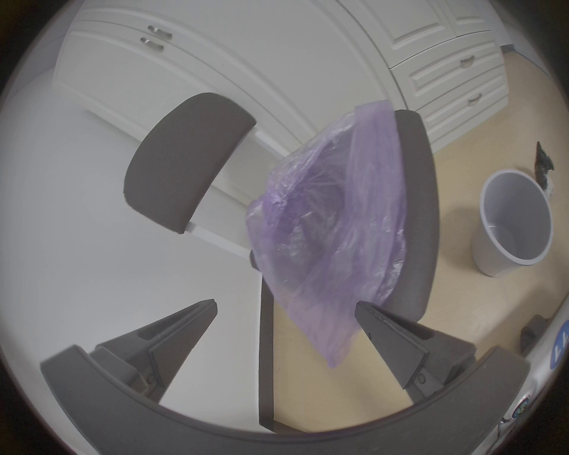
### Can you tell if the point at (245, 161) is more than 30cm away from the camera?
yes

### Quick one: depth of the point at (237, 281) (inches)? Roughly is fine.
30in

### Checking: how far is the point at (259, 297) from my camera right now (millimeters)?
813mm

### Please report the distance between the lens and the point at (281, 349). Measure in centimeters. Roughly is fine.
66cm

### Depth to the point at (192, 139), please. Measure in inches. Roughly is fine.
12in

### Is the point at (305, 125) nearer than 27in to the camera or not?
yes

